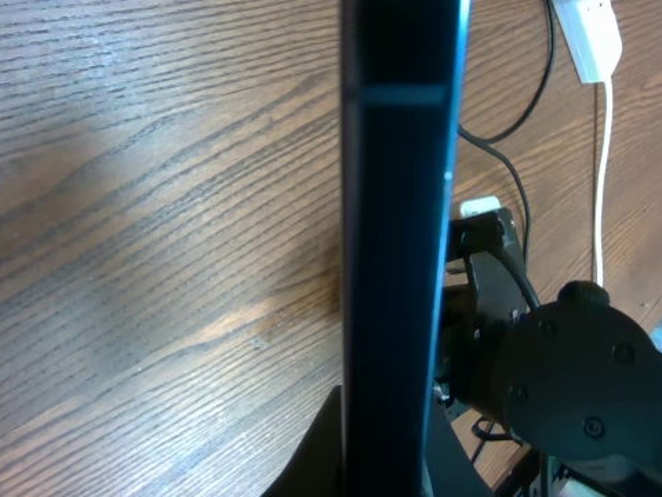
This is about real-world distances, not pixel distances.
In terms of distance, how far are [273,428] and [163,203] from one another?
173 mm

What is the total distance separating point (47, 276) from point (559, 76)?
1.572 ft

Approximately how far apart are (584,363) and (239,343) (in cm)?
20.6

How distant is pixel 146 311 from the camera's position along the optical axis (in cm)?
25.7

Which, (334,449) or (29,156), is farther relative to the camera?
(29,156)

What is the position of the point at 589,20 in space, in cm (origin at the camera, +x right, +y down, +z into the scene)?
(25.5, -22.5, 42.1)

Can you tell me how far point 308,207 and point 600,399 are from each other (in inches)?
8.25

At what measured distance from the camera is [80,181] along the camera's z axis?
23.0cm

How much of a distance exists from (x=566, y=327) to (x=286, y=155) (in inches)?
7.75

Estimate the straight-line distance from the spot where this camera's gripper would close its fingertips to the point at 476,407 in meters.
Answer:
0.186

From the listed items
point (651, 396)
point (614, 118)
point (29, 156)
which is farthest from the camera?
point (614, 118)

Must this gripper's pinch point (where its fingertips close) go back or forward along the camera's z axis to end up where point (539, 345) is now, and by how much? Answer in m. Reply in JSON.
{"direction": "forward", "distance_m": 0.065}

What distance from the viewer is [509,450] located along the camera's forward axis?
50.7 cm

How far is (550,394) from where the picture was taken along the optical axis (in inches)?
5.99

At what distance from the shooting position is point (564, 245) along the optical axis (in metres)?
0.513

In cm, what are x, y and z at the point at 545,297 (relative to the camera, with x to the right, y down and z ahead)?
(25.0, 5.7, 50.5)

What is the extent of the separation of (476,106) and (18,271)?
0.348 m

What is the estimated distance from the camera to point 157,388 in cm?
26.8

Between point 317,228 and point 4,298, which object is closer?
point 4,298

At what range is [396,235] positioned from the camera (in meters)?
0.051

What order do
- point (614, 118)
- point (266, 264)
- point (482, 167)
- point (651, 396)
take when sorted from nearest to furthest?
point (651, 396) < point (266, 264) < point (482, 167) < point (614, 118)

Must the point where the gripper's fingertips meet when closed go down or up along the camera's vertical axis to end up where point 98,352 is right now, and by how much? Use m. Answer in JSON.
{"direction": "down", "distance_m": 0.022}

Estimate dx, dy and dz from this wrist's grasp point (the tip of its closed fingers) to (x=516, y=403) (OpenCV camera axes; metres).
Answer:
(0.062, 0.023, 0.063)

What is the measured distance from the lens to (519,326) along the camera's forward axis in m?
0.168

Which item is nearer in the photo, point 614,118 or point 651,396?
point 651,396

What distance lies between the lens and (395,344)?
0.184ft

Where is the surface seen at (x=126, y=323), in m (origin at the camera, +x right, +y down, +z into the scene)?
(-0.111, 0.041, 0.252)
